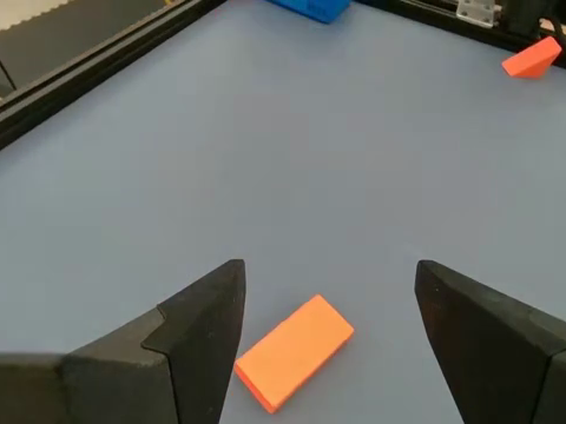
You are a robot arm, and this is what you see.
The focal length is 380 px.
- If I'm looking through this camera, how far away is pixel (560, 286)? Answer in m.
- 0.264 m
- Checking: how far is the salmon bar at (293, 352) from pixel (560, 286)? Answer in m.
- 0.206 m
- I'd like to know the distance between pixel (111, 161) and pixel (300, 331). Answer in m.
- 0.187 m
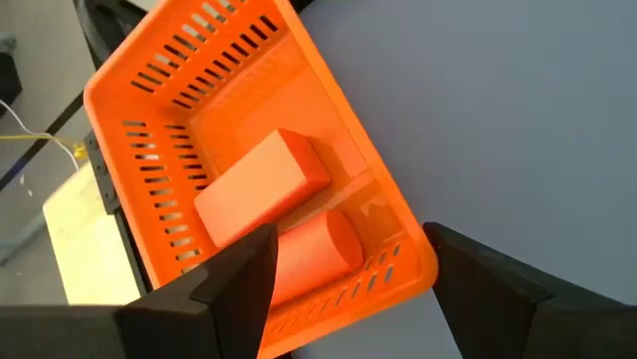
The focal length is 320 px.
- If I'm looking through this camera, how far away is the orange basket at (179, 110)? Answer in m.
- 0.197 m
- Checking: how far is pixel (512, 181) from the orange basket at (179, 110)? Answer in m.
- 0.184 m
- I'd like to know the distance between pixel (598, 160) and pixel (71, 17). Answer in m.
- 2.339 m
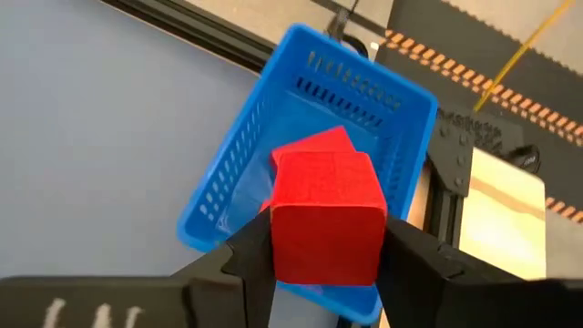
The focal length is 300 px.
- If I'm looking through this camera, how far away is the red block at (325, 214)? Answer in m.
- 0.079 m
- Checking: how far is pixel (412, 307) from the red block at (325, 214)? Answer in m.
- 0.030 m
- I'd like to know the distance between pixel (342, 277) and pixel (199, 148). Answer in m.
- 0.154 m
